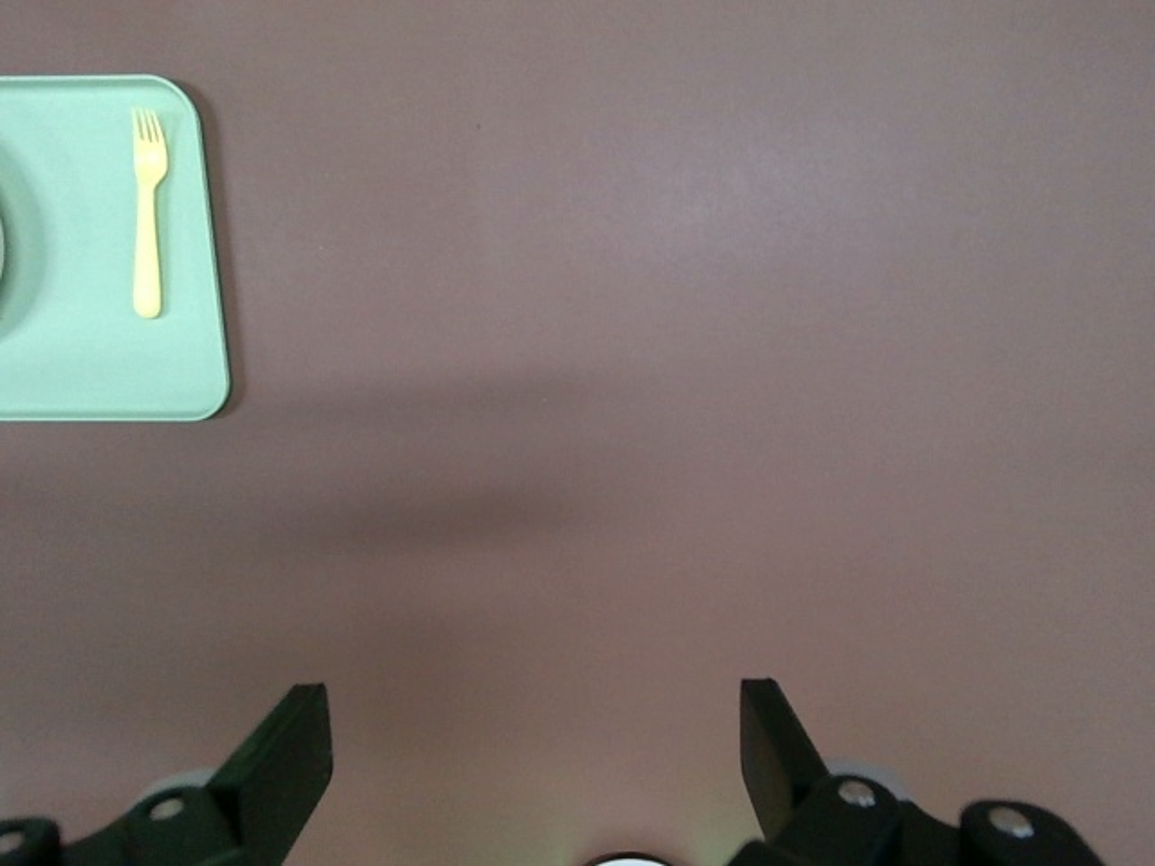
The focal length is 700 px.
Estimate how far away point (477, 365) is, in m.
0.570
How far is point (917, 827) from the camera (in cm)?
10.2
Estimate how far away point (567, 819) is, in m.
0.661
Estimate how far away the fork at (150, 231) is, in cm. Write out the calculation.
Actual size ≈ 16.1 cm
Edges: (149, 110), (151, 318)
Apparent size = √((151 - 149)² + (318 - 110)²) = 208 px
Depth = focal length · actual size / apparent size = 700 · 16.1 / 208 = 54.2 cm
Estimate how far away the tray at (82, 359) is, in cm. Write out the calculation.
Actual size ≈ 27.5 cm
Edges: (114, 76), (114, 419)
Apparent size = 419 - 76 = 343 px
Depth = focal length · actual size / apparent size = 700 · 27.5 / 343 = 56.1 cm
